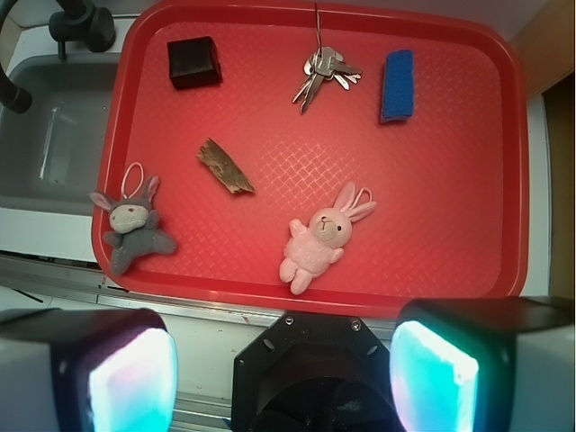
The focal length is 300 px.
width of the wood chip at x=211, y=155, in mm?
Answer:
Close to 20 mm.
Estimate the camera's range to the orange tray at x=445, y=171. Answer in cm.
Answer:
The camera is 28.1 cm from the orange tray at x=445, y=171.
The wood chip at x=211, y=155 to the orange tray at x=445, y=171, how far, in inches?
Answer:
My estimate is 8.8 in.
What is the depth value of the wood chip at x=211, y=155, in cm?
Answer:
Estimated at 27.5 cm.
